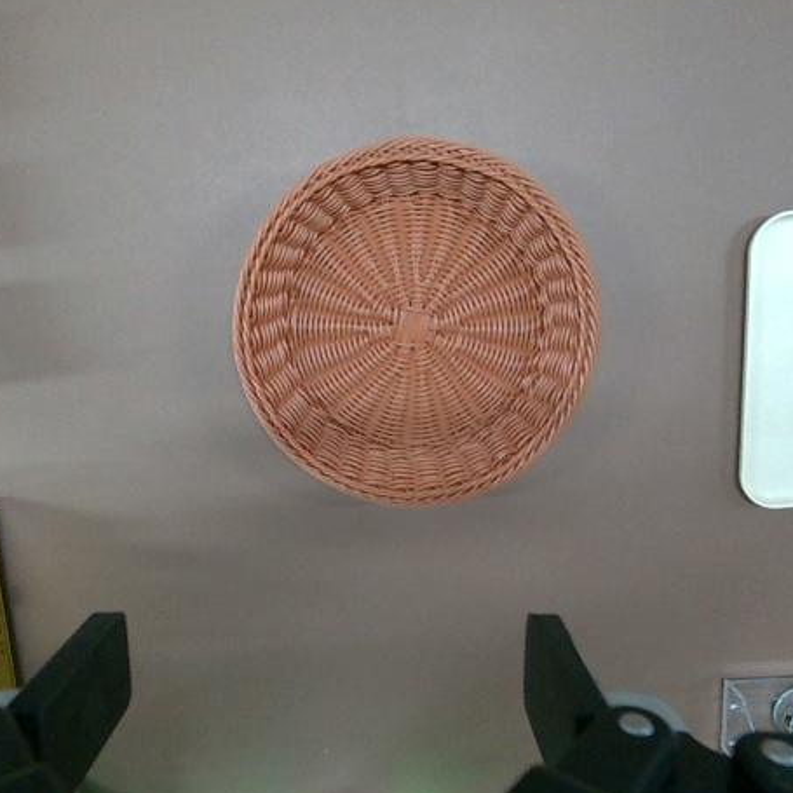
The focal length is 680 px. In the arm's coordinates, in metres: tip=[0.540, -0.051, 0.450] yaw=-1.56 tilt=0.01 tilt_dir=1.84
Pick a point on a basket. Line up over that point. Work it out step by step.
Basket: pixel (419, 321)
Spot straight below the gripper: (373, 383)
Error right in the picture ≈ 0.041 m
Error up in the picture ≈ 0.054 m
Picture right, in the arm's axes = (cos(yaw), sin(yaw)) = (cos(-1.56), sin(-1.56)) = (0.011, -1.000)
Picture up, in the arm's axes = (-sin(yaw), cos(yaw)) = (1.000, 0.011)
Move = error right · picture right + error up · picture up = 0.041 · (0.011, -1.000) + 0.054 · (1.000, 0.011) = (0.054, -0.040) m
Goal = tip + move = (0.540, -0.051) + (0.054, -0.040) = (0.594, -0.091) m
Length of the move = √(0.054² + (-0.040)²) = 0.067 m
Lined up to begin with (within 0.02 m)? 0.067 ≥ 0.02, so no
